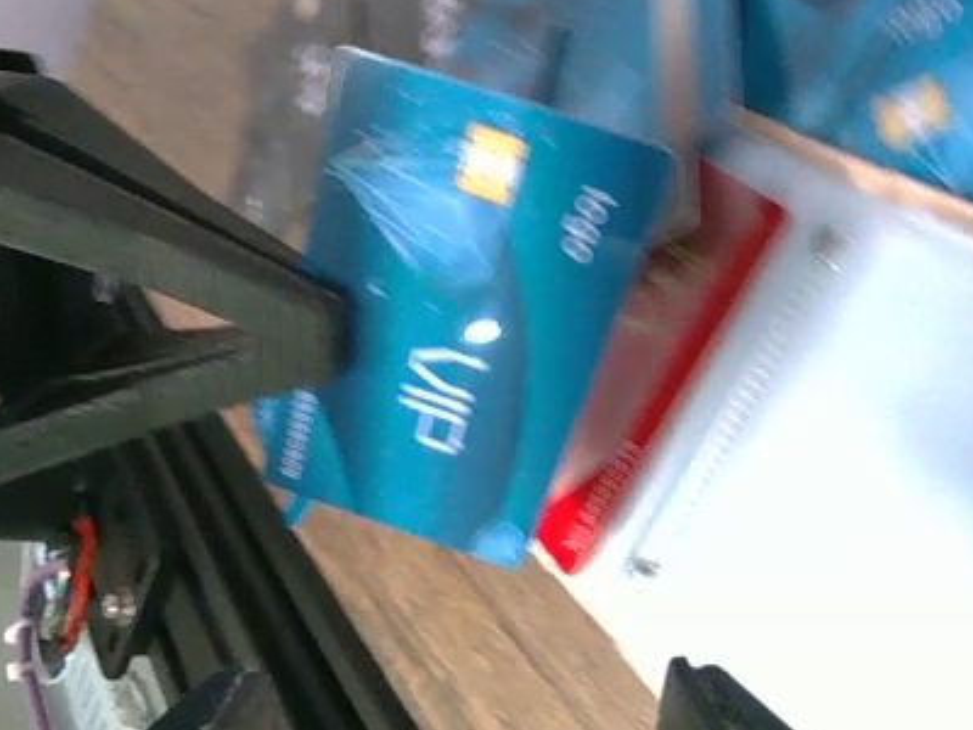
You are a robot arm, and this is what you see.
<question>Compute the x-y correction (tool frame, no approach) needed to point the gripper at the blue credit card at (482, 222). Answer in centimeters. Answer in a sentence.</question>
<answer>0.2 centimetres to the right and 3.1 centimetres up should do it.</answer>
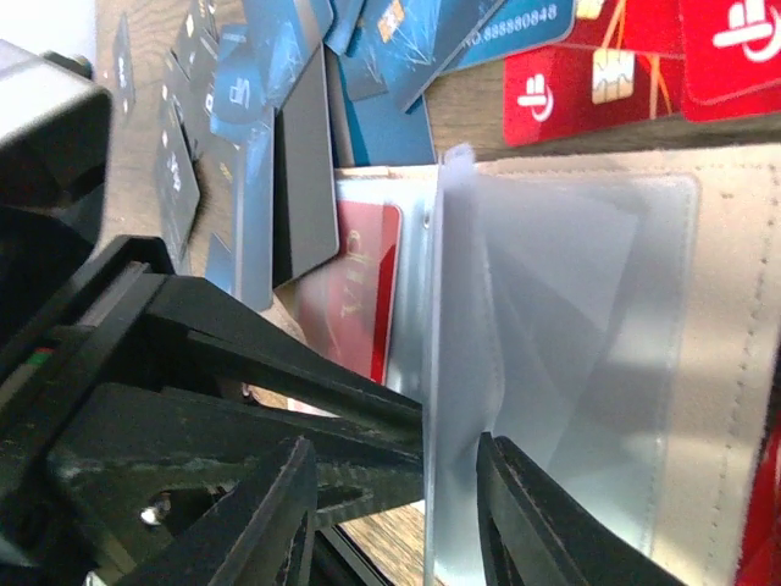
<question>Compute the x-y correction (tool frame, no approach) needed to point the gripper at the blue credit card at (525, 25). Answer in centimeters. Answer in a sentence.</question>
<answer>3.0 centimetres to the right and 8.1 centimetres up should do it.</answer>
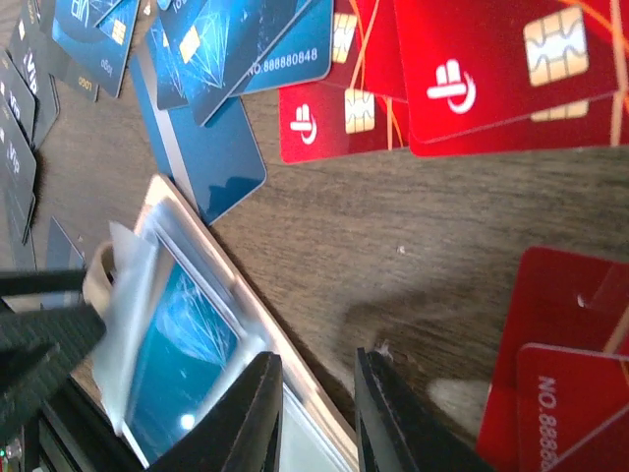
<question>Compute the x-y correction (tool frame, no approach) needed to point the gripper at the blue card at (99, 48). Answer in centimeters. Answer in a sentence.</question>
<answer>10.4 centimetres to the left and 7.6 centimetres up should do it.</answer>
